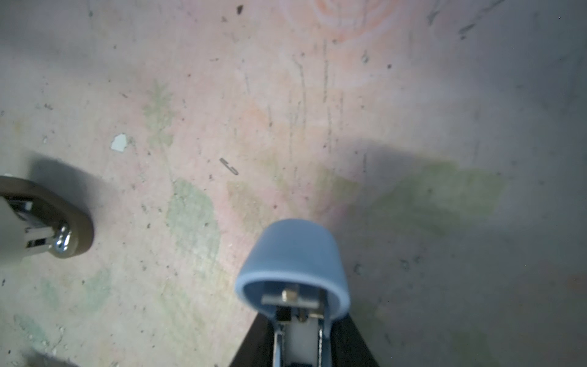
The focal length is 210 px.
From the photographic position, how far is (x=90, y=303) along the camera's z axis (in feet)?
0.423

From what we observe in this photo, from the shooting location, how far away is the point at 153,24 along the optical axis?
11.3 cm

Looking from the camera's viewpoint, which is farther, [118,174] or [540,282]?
[118,174]

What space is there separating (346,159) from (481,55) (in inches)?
2.51

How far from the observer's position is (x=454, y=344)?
0.087 m

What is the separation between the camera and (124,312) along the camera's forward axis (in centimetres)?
12.3

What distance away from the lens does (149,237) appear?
118 millimetres

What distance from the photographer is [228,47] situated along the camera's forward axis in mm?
104

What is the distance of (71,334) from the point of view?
0.133 meters

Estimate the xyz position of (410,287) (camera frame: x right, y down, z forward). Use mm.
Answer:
(49, 39, 90)

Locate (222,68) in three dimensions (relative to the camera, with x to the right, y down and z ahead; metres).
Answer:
(-0.039, -0.059, 0.105)

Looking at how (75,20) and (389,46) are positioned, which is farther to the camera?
(75,20)

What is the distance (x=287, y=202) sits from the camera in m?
0.100

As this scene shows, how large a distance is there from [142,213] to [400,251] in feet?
0.453

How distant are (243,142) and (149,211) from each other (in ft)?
0.223

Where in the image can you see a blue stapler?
[292,264]

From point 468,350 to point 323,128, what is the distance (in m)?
0.107
